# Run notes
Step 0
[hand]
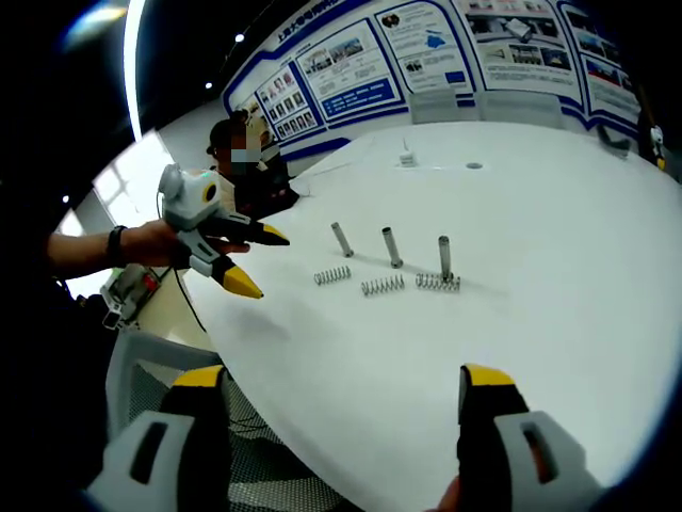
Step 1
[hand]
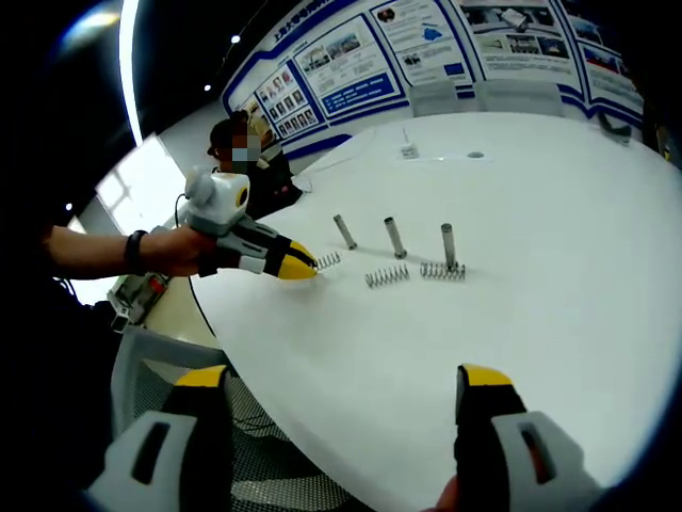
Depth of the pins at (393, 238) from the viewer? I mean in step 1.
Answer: 10.4 inches
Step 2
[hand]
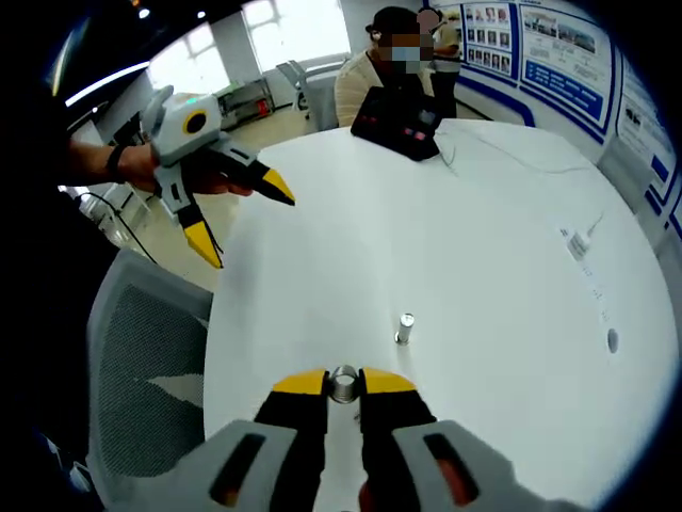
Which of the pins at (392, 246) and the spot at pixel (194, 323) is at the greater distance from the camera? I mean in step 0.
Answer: the spot at pixel (194, 323)
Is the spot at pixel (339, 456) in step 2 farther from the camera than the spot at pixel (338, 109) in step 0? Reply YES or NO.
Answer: NO
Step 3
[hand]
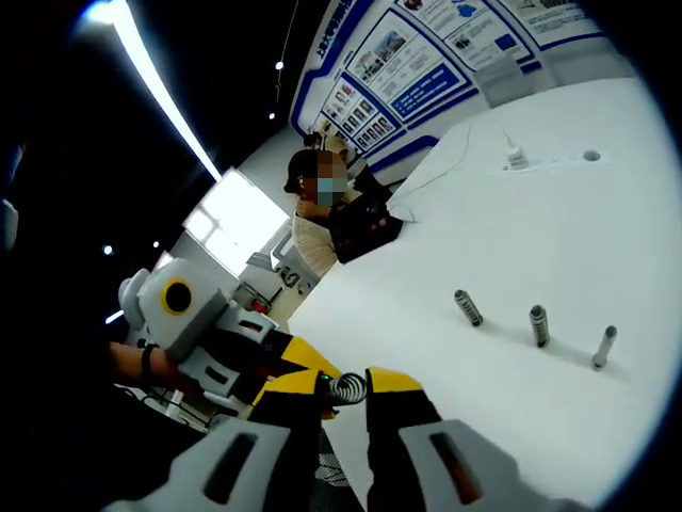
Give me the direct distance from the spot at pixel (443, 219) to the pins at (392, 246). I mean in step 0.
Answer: 4.8 inches
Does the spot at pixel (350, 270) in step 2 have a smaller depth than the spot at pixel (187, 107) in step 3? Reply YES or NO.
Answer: YES
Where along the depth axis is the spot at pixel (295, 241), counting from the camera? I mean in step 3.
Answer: 35.7 inches
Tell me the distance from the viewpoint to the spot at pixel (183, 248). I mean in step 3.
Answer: 149.1 inches
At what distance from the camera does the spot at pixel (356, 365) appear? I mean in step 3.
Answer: 12.8 inches
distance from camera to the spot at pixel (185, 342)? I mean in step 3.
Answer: 5.4 inches
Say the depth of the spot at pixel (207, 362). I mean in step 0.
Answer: 10.7 inches
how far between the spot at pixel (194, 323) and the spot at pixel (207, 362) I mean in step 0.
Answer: 77.6 inches
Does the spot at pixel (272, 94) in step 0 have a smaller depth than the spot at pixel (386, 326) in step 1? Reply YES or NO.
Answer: NO
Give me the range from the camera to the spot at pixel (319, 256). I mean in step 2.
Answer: 11.7 inches
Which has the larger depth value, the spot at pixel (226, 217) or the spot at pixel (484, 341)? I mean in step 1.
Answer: the spot at pixel (226, 217)
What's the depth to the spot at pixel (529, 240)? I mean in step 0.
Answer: 8.8 inches
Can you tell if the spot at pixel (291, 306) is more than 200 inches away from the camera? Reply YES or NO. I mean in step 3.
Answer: NO
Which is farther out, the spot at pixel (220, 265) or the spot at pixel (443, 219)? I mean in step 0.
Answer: the spot at pixel (443, 219)
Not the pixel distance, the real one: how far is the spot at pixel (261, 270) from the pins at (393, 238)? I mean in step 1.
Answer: 6.4 inches
